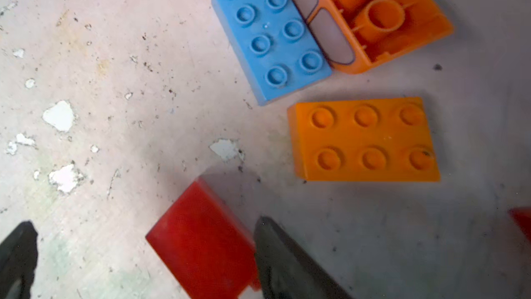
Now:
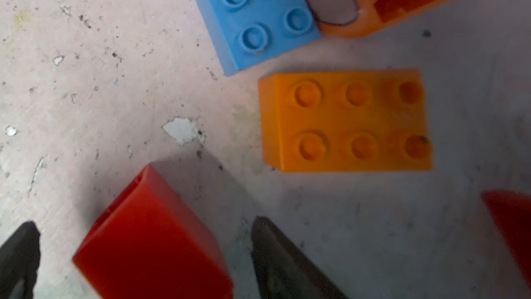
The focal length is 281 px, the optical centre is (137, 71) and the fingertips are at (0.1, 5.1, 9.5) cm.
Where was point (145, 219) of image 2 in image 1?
[195, 220]
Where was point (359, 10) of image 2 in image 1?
[355, 54]
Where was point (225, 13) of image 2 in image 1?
[254, 58]
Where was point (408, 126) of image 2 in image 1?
[411, 143]
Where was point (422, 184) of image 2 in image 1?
[446, 199]
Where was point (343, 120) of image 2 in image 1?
[354, 137]
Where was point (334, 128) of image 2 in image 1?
[347, 145]
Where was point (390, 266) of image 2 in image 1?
[420, 274]
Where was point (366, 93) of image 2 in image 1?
[372, 116]
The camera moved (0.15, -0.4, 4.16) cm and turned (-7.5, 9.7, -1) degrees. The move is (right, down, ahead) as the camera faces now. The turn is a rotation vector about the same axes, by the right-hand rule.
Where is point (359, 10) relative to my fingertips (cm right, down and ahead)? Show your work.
Match in image 1: (355, 54)
Lens distortion: small
With the camera's turn undone = (355, 54) rotated by (7.5, -9.7, 1) degrees = (290, 23)
Disparity in x = 290 − 359 = -69 px
Pixels from centre = 290 − 137 = 153 px
Depth = (focal length × move right − pixels from centre × move ahead) ÷ disparity = (281 × 0.15 − 153 × 4.16) ÷ (-69) = (42.15 − 636.48) ÷ (-69) = -594.33 ÷ (-69) = 8.6 cm
Right of the camera ≈ 6.8 cm
Down from the camera ≈ -1.7 cm
Offset = (right, down, depth) − fingertips = (6.8, -1.7, 8.6) − (0.1, 5.1, 9.5) = (6.7, -6.8, -0.9) cm
Between the fingers? no
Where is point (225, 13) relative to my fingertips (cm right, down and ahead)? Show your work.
Match in image 1: (254, 58)
Lens distortion: small
With the camera's turn undone = (254, 58) rotated by (7.5, -9.7, 1) degrees = (203, 24)
Disparity in x = 203 − 225 = -22 px
Pixels from centre = 203 − 137 = 66 px
Depth = (focal length × move right − pixels from centre × move ahead) ÷ disparity = (281 × 0.15 − 66 × 4.16) ÷ (-22) = (42.15 − 274.56) ÷ (-22) = -232.41 ÷ (-22) = 10.6 cm
Right of the camera ≈ 3.3 cm
Down from the camera ≈ -2.0 cm
Offset = (right, down, depth) − fingertips = (3.3, -2.0, 10.6) − (0.1, 5.1, 9.5) = (3.2, -7.1, 1.1) cm
Between the fingers? no
